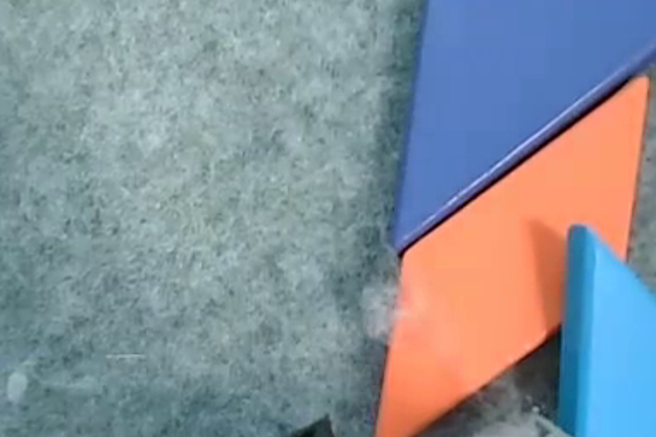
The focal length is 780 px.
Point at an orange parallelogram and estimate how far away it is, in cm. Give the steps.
Pixel: (481, 281)
Edge pixels: (466, 207), (556, 327)
Size in the image = √((556 − 466)² + (327 − 207)²) = 150 px
True size ≈ 2.4 cm
Distance = focal length × true size ÷ size in the image = 780 × 2.4 ÷ 150 = 12.5 cm
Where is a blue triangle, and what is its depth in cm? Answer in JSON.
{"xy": [515, 57], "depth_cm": 12.8}
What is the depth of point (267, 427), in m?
0.139
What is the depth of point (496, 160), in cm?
12.7
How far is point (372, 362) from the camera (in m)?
0.137
